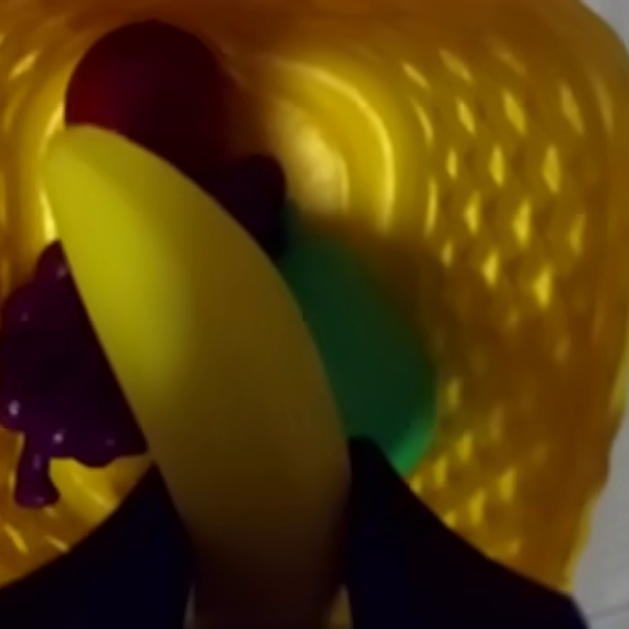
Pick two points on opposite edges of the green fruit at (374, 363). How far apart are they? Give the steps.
Physical size ≈ 7.6 cm
Edge pixels: (324, 239), (416, 463)
Apparent size = √((416 - 324)² + (463 - 239)²) = 242 px
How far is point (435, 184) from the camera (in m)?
0.206
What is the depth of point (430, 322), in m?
0.211
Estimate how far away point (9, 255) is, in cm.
19.3
